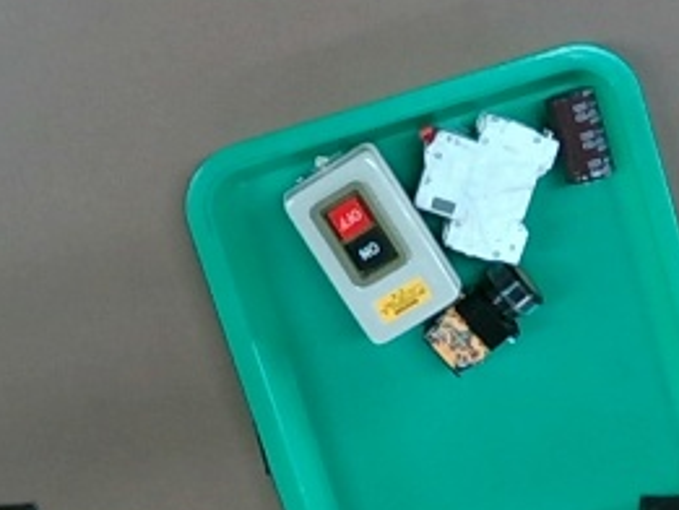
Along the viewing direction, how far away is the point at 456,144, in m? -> It's about 0.536 m away.
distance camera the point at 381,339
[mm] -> The camera is 549 mm from the point at 381,339.
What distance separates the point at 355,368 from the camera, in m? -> 0.605 m, roughly.
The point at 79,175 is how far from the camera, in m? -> 0.585 m from the camera.
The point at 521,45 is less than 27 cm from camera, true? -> No.
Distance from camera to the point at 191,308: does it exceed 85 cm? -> No.
